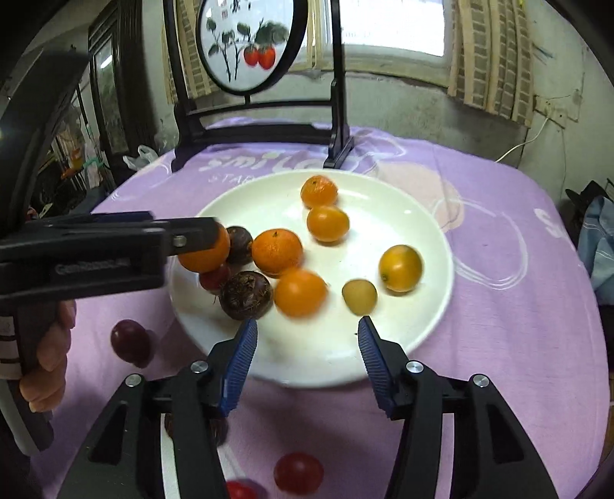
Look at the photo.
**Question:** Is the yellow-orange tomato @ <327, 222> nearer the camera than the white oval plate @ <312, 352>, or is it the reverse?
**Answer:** the white oval plate

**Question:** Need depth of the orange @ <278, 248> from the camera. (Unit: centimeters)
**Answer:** around 18.9 centimeters

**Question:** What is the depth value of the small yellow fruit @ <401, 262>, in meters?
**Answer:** around 0.170 meters

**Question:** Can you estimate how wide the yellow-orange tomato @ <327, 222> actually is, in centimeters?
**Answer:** around 4.0 centimeters

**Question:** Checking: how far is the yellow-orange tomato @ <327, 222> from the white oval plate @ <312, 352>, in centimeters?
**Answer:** around 11.4 centimeters

